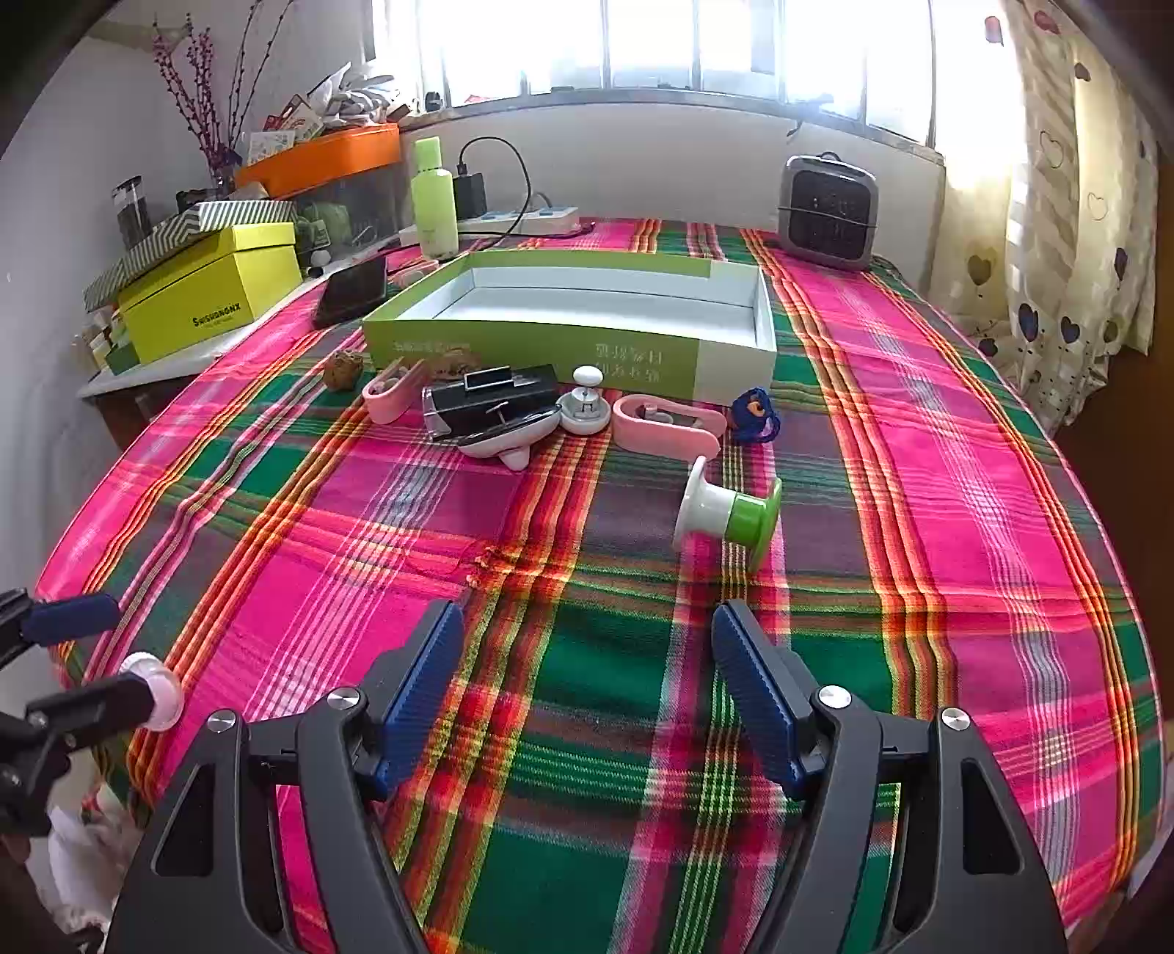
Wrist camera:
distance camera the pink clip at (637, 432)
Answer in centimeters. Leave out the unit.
19.0
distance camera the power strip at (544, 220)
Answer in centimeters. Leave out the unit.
50.0
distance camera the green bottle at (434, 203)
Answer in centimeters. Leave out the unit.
42.0
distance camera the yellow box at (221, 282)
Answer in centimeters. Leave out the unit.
36.7
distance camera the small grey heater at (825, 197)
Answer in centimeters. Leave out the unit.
37.4
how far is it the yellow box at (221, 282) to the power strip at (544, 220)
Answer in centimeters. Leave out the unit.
41.8
